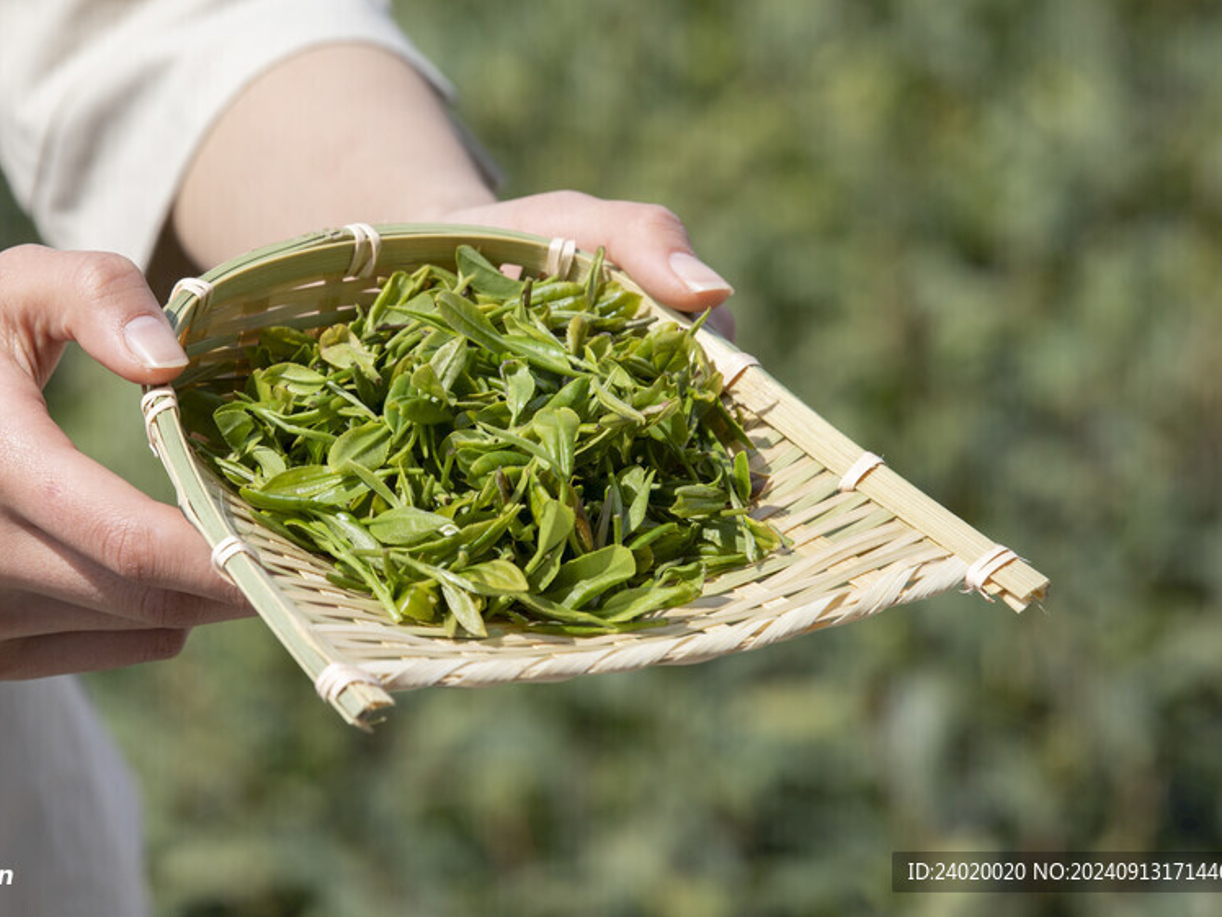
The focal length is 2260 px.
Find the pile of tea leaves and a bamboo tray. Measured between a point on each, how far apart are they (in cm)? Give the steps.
Pile of tea leaves: pixel (492, 451), depth ≈ 59.4 cm
Bamboo tray: pixel (737, 607), depth ≈ 56.8 cm
Gap in the image plane ≈ 7.2 cm
Depth gap = 59.4 − 56.8 = 2.6 cm
Distance = √(gap in the image plane² + depth gap²) = √(7.2² + 2.6²) = 7.7 cm
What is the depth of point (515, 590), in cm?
55.2
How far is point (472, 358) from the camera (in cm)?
62.6
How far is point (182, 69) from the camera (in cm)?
69.5
